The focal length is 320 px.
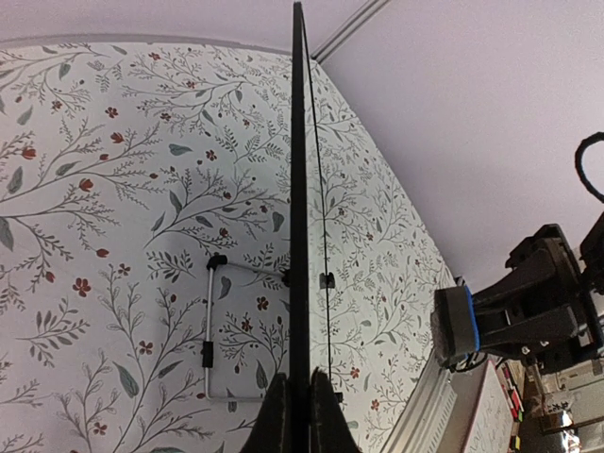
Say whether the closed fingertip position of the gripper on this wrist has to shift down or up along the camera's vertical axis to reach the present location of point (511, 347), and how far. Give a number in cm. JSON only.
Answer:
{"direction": "down", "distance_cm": 3.5}

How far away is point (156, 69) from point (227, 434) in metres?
0.474

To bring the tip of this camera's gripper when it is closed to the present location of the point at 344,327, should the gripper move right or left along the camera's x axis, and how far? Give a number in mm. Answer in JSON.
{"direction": "right", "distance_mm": 63}

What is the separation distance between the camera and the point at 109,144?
0.310 metres

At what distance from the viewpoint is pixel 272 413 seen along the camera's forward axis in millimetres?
69

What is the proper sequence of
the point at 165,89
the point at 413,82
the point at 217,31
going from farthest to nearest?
the point at 413,82 → the point at 217,31 → the point at 165,89

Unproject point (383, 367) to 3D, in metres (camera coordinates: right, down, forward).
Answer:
(0.128, 0.220, 0.443)

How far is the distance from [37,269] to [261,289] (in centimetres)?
24.4

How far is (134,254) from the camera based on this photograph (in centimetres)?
28.5

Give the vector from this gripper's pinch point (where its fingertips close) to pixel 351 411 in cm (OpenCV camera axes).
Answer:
(6.8, 19.4, 27.4)

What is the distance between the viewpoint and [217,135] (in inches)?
16.88

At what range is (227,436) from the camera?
26.0 centimetres

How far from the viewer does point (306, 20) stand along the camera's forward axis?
65.2cm

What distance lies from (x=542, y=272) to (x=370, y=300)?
1.115 feet

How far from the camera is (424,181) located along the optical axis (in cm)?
77.8

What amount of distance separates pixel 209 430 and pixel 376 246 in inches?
16.39

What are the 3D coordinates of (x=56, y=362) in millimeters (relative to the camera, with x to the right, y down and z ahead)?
(-198, 115, 193)

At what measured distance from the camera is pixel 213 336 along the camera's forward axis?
0.303 meters

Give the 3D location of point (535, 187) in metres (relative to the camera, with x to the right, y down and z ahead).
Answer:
(0.550, -0.081, 0.608)

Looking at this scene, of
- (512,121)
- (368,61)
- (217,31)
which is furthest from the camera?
(368,61)

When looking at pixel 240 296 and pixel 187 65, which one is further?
pixel 187 65

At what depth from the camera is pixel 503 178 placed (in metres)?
0.653

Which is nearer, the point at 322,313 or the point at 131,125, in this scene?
the point at 131,125

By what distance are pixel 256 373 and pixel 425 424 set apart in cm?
34.4

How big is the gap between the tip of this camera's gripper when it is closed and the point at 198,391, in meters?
0.224

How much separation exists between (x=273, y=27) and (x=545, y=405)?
131.4 cm

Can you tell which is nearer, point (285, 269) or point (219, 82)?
point (285, 269)
